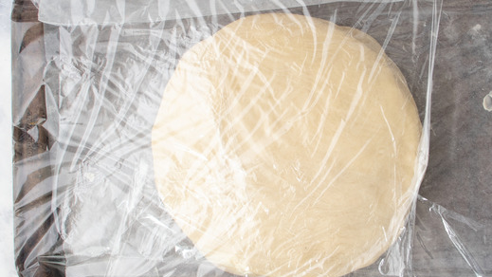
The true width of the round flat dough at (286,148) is 20 centimeters.
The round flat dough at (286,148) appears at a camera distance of 45 centimeters.
